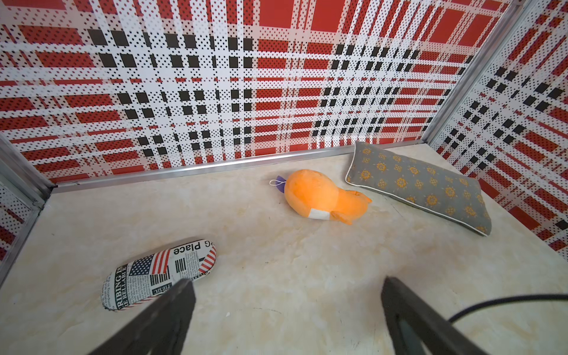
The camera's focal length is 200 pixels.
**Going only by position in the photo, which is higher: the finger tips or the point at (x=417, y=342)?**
The finger tips are higher in the photo.

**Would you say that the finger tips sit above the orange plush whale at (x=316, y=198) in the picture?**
No.

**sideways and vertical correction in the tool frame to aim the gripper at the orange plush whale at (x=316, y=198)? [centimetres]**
Go 6.1 cm right and 13.7 cm down.

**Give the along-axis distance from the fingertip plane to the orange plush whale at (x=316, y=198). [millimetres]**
282 mm from the fingertips.

